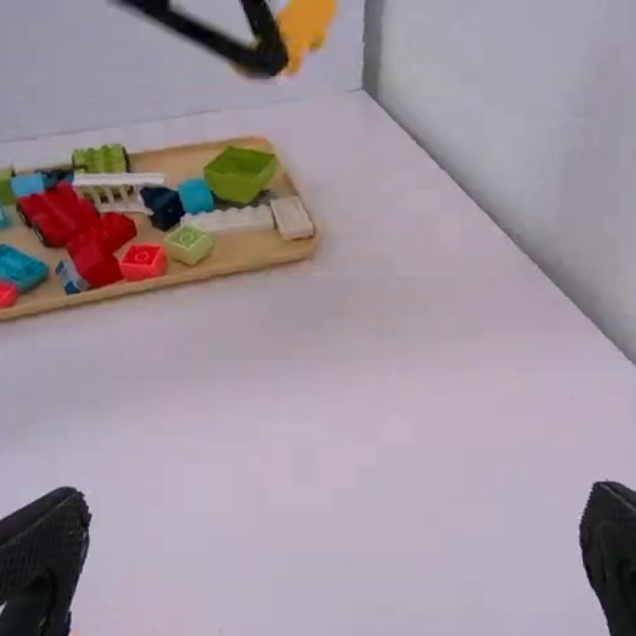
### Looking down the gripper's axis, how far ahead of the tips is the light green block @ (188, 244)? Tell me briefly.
About 41.3 cm along the axis.

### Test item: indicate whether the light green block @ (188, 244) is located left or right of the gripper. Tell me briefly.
Confirmed: left.

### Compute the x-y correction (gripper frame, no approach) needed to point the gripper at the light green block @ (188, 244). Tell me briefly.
Move the gripper 14.4 cm left and 7.7 cm down.

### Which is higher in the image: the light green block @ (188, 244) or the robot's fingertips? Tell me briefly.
The light green block @ (188, 244) is higher in the image.

